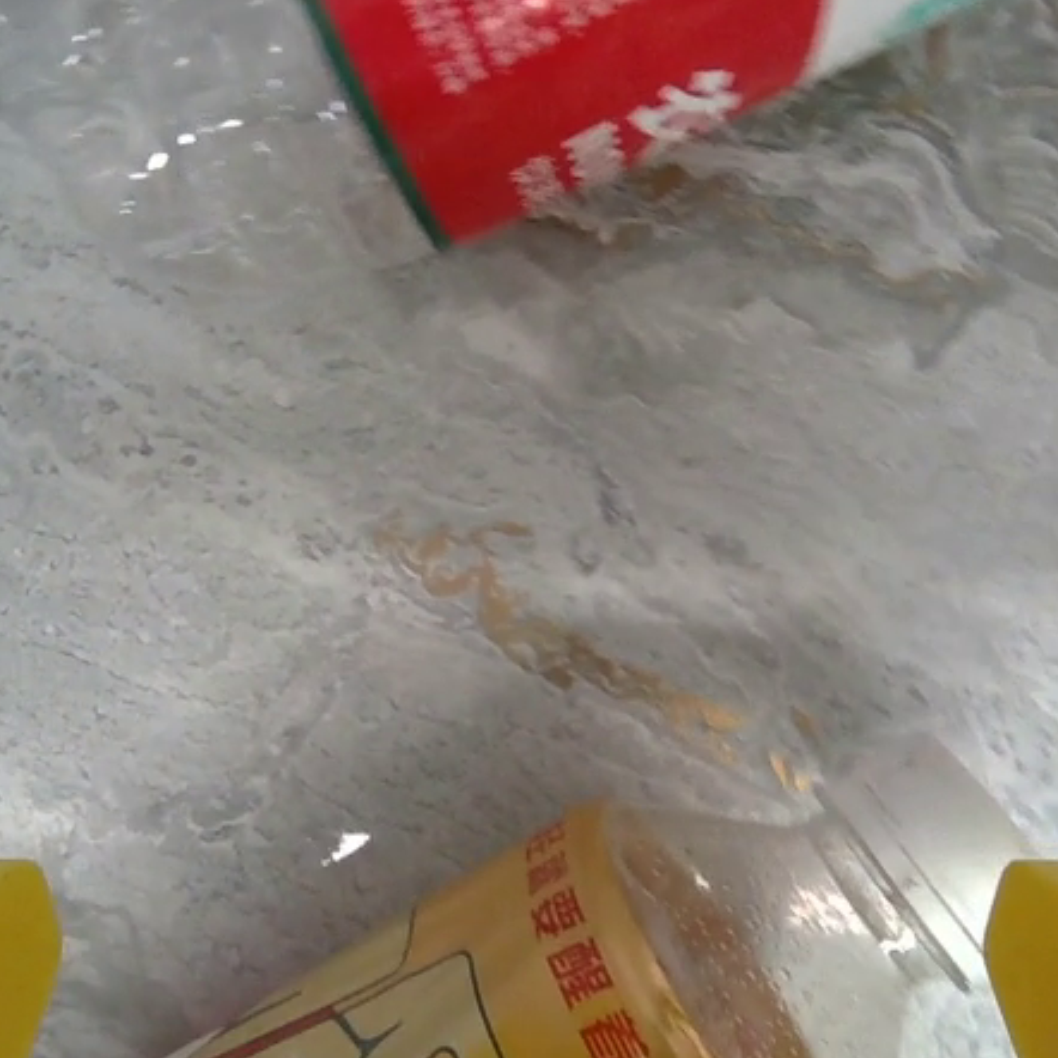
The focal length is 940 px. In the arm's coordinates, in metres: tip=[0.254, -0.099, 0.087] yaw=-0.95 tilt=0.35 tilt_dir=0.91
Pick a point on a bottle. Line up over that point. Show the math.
Bottle: at (250, 135)
Going straight down, the gripper lands at: (561, 712)
Offset right in the picture ≈ -0.032 m
Offset up in the picture ≈ 0.082 m
Picture right, in the arm's axes = (cos(yaw), sin(yaw)) = (cos(-0.95), sin(-0.95)) = (0.582, -0.813)
Picture up, in the arm's axes = (-sin(yaw), cos(yaw)) = (0.813, 0.582)
Move = offset right × picture right + offset up × picture up = -0.032 × (0.582, -0.813) + 0.082 × (0.813, 0.582) = (0.048, 0.074) m
Goal = tip + move = (0.254, -0.099) + (0.048, 0.074) = (0.302, -0.025) m
Length of the move = √(0.048² + 0.074²) = 0.088 m
Lined up already (within 0.02 m)? 0.088 ≥ 0.02, so no
